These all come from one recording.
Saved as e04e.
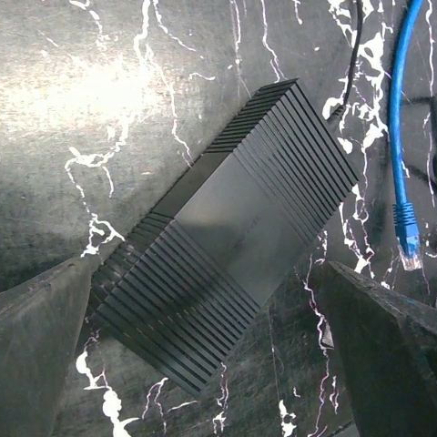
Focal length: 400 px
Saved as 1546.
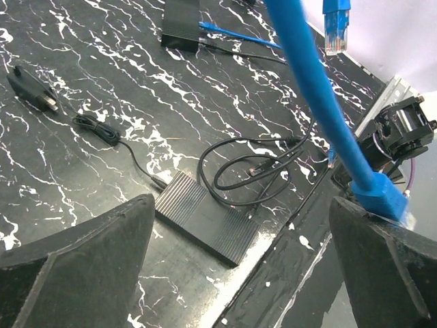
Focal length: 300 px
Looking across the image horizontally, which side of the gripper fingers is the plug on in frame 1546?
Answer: Left.
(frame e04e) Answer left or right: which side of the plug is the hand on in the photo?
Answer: Left.
